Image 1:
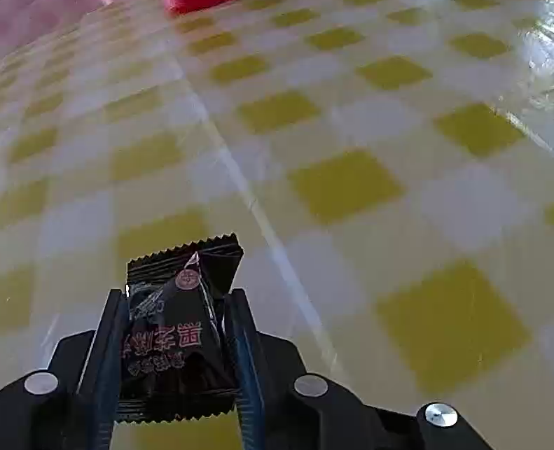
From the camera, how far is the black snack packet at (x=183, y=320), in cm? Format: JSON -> {"estimate_cm": 10.3}
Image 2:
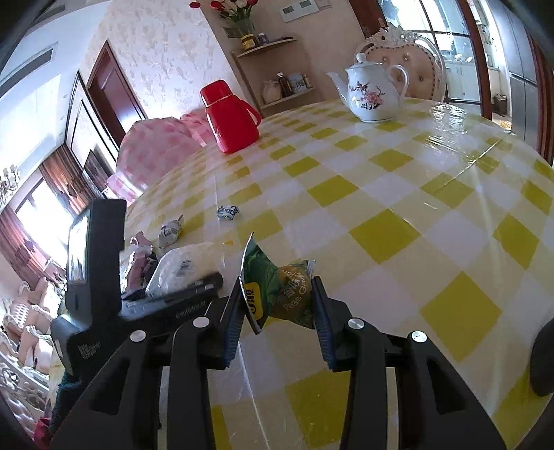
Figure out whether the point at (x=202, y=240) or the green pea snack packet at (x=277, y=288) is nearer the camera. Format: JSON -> {"estimate": "green pea snack packet at (x=277, y=288)"}
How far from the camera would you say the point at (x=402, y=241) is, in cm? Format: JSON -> {"estimate_cm": 17.7}
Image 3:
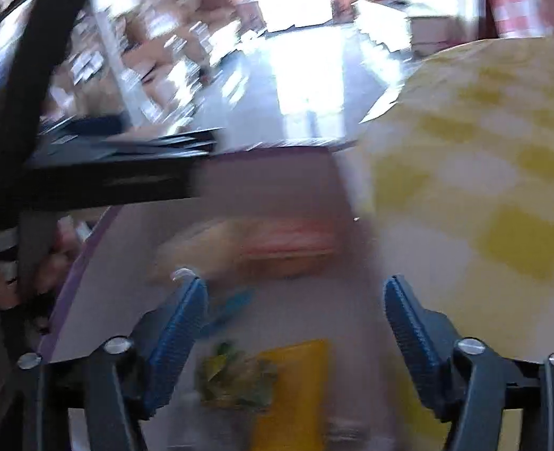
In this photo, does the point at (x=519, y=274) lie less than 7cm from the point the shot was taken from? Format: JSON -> {"estimate": false}
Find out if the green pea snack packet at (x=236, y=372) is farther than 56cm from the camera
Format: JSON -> {"estimate": false}
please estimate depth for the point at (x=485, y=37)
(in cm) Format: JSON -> {"estimate_cm": 194.8}
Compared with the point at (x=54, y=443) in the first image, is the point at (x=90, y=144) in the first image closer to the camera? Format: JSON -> {"estimate": false}
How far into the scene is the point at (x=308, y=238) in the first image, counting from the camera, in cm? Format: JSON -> {"estimate_cm": 22.7}
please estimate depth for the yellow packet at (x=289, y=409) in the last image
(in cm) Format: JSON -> {"estimate_cm": 21.3}
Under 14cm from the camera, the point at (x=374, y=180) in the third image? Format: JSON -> {"estimate": false}
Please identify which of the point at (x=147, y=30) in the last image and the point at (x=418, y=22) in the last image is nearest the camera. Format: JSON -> {"estimate": "point at (x=418, y=22) in the last image"}
